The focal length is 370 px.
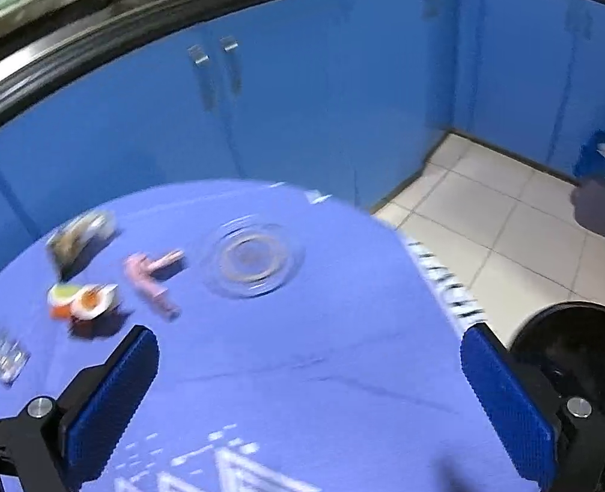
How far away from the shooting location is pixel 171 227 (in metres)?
0.376

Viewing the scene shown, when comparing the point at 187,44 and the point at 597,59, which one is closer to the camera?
the point at 187,44

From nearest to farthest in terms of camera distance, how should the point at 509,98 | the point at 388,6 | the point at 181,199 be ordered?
the point at 181,199
the point at 388,6
the point at 509,98

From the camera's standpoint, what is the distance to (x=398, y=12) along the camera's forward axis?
0.801 m

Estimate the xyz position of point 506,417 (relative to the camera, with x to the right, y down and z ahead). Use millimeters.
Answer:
(52, 45, 77)

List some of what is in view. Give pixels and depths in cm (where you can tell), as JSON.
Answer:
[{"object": "black trash bin", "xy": [580, 353], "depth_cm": 35.4}, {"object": "packet", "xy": [82, 236], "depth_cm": 33.8}, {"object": "orange-and-white scrap", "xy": [82, 302], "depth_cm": 26.8}, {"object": "pink wrapper", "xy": [141, 275], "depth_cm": 30.2}, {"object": "clear glass dish", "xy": [252, 257]}, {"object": "round table", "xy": [321, 385], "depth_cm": 24.4}]

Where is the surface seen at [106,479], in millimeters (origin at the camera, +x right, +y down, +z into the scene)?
(-140, 168, 198)

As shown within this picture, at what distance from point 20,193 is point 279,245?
0.367m

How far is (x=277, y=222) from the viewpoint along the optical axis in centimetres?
36.2

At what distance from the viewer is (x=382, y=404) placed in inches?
8.99

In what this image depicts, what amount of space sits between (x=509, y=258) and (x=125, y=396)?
1150mm

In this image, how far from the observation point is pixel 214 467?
0.681 ft

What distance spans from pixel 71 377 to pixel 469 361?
30.4cm

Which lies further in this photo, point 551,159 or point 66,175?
point 551,159

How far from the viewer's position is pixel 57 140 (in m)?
0.399

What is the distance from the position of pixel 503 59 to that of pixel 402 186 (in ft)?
2.086

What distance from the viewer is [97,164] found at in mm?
463

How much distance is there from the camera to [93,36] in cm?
39.6
